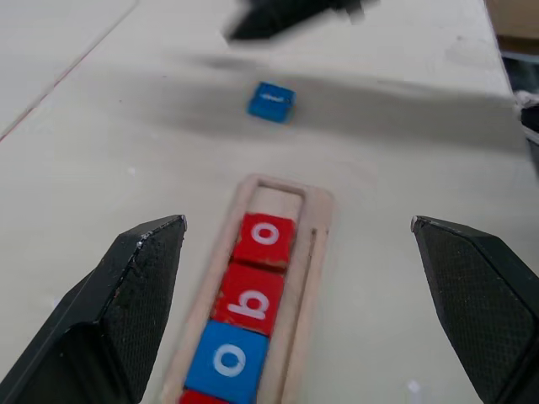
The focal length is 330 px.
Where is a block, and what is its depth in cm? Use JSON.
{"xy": [227, 364], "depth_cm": 14.9}
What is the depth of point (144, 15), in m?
0.330
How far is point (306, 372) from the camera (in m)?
0.158
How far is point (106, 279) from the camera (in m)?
0.064
